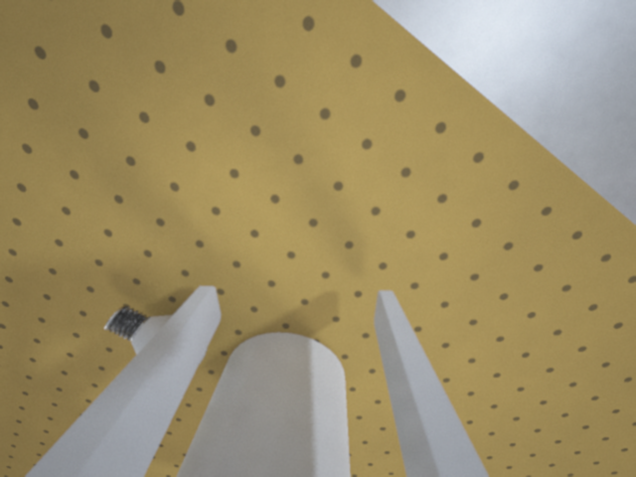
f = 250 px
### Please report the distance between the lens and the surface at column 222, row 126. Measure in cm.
8.8

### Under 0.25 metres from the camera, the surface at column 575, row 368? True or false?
True.

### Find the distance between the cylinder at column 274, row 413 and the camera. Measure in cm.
8.8

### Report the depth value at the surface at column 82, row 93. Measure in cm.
8.6

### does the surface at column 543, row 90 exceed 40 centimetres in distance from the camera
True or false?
True.

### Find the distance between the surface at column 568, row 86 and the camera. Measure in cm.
58.7

